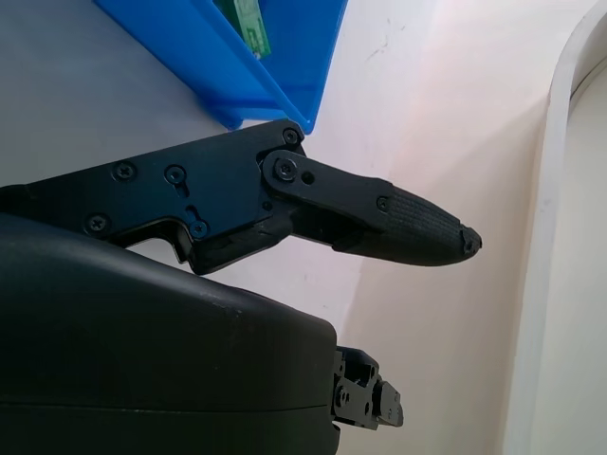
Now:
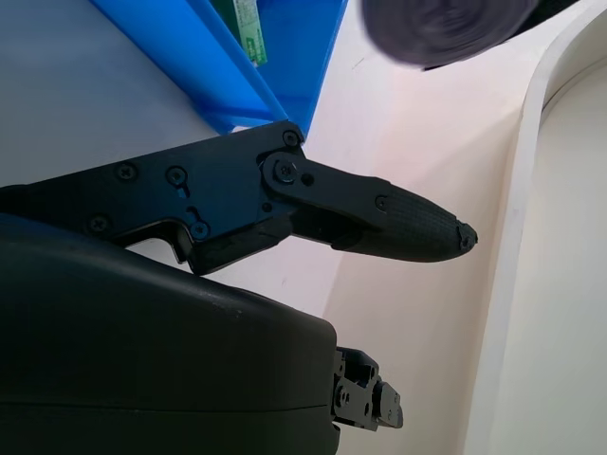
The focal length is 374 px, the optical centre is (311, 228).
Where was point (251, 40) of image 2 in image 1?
[253, 30]
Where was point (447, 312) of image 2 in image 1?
[476, 310]
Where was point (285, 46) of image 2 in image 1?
[290, 38]
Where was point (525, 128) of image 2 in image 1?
[553, 115]
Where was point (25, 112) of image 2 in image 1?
[31, 108]
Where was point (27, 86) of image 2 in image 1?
[33, 83]
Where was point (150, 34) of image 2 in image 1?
[150, 28]
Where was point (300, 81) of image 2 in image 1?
[305, 71]
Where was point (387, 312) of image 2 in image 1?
[413, 311]
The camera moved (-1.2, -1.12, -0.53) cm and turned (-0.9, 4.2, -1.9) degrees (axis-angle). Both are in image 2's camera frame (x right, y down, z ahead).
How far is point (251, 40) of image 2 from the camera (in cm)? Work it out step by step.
In image 1: (253, 30)
Lens distortion: small
With the camera's turn undone = (253, 30) rotated by (0.9, -4.2, 1.9) degrees = (231, 17)
Disparity in y = 17 - 40 = -23 px
Pixels from centre = 17 - 228 = -211 px
Depth = (focal length * move down - pixels from centre * move ahead) / disparity = (374 * (-1.12) - (-211) * (-0.53)) / (-23) = (-418.88 - 111.83) / (-23) = -530.71 / (-23) = 23.1 cm
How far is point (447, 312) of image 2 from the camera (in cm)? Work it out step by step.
In image 1: (476, 310)
Lens distortion: small
With the camera's turn undone = (476, 310) rotated by (0.9, -4.2, 1.9) degrees = (441, 306)
Disparity in x = 441 - 447 = -6 px, too small to triangulate
Estimated depth ~ 67.4 cm
